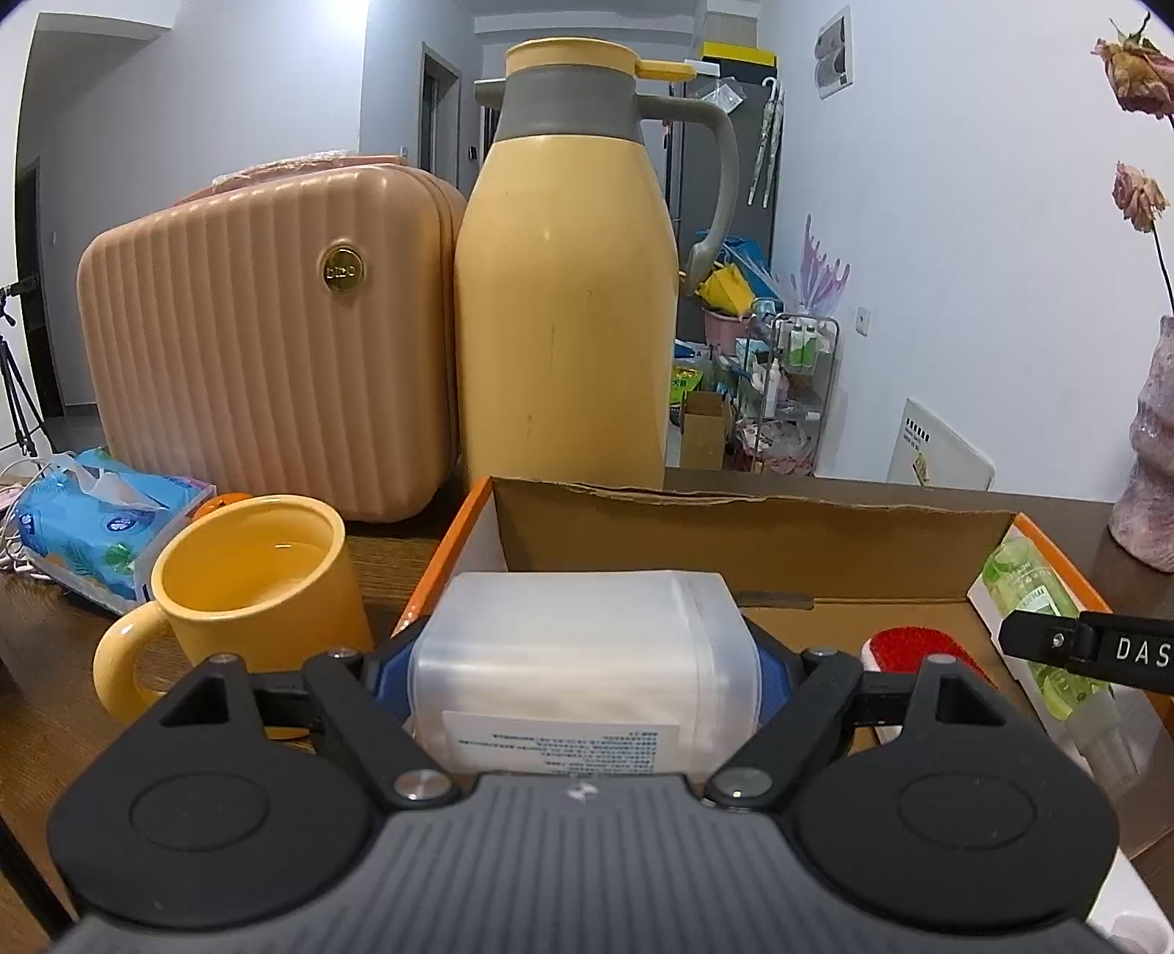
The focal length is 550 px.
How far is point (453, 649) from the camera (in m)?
0.108
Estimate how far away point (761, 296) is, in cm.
216.9
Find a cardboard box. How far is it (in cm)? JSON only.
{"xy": [706, 419], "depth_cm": 198.3}
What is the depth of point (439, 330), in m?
0.306
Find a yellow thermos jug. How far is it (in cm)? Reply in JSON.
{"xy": [569, 273], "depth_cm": 27.4}
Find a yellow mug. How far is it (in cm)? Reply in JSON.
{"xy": [258, 581], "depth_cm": 24.4}
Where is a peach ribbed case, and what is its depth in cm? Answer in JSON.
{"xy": [246, 376], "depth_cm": 29.3}
